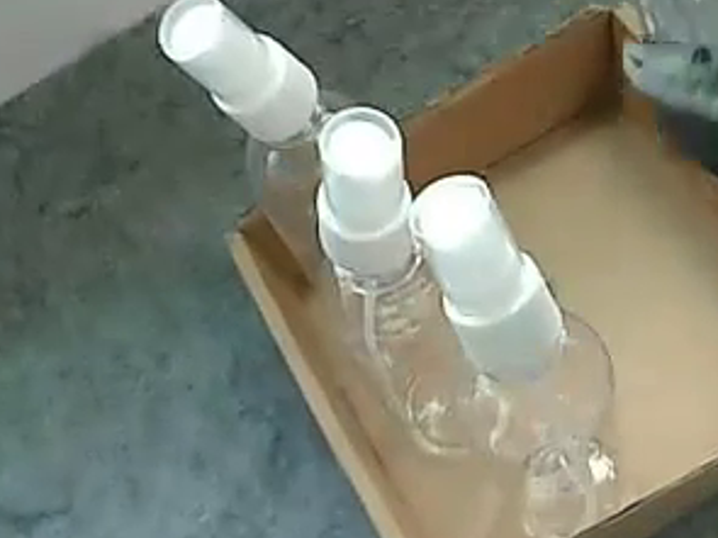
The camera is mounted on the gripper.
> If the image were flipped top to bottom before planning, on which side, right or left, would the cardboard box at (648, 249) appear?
right
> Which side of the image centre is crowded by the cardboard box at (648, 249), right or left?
right
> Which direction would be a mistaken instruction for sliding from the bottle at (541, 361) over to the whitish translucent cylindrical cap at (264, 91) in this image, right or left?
right
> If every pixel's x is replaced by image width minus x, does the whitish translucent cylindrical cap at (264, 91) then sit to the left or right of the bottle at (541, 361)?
right
